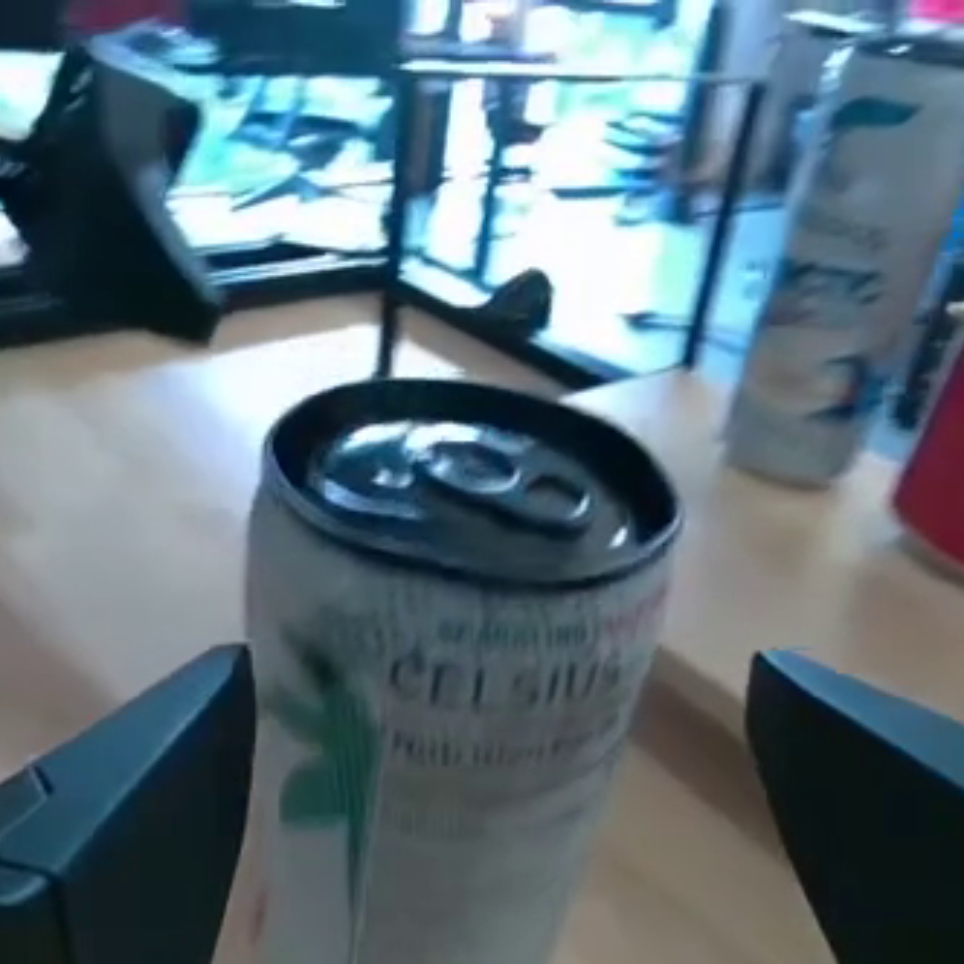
> In this wrist-cam shot, should you move up or down to point straight at the canned beverage at (466, 512)? Tell me briefly.
In the picture, up.
